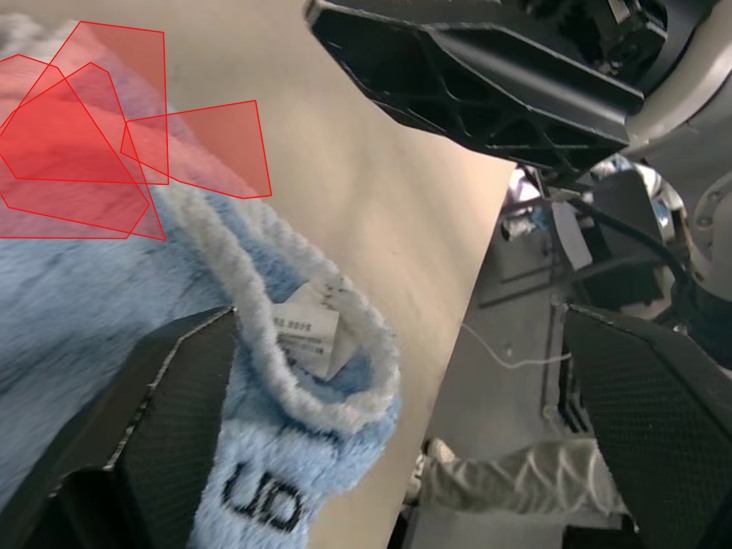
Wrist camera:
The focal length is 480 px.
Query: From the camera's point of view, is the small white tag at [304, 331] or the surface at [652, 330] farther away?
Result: the small white tag at [304, 331]
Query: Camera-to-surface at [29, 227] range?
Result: 8.6 cm
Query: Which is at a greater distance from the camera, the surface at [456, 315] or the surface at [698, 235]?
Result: the surface at [456, 315]
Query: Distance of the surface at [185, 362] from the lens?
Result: 7.4 cm
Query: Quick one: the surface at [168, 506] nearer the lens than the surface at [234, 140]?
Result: yep
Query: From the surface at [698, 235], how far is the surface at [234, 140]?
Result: 17.8 cm
